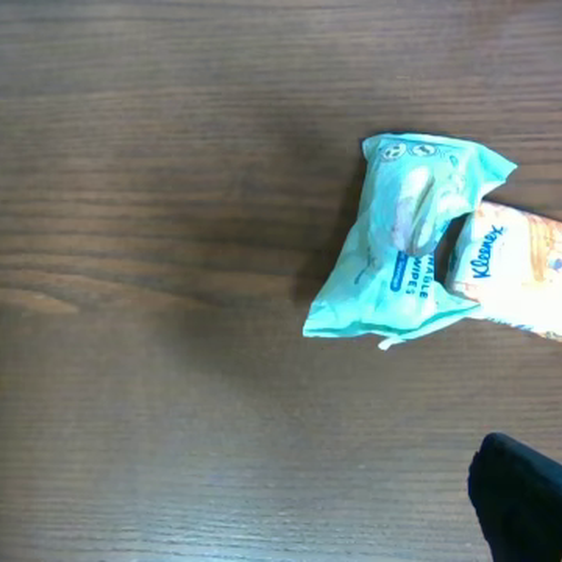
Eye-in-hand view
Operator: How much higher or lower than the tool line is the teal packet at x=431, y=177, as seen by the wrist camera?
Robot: 11 millimeters up
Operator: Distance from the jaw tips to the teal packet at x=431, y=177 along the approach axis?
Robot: ~168 millimeters
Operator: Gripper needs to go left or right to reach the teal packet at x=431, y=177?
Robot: right
